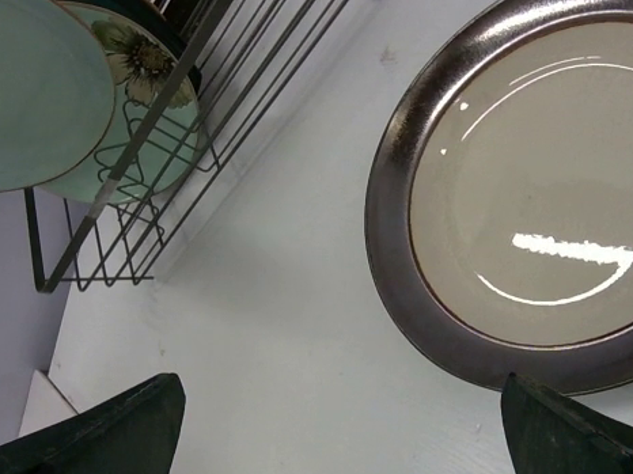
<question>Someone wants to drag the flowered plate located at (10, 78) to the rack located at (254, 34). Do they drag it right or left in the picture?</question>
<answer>Right</answer>
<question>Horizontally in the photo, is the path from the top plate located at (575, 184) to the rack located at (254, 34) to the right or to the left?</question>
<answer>Left</answer>
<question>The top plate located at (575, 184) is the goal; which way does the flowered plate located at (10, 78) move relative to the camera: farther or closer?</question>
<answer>Closer</answer>
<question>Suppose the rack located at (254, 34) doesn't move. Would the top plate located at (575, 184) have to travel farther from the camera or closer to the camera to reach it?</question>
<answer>Farther</answer>
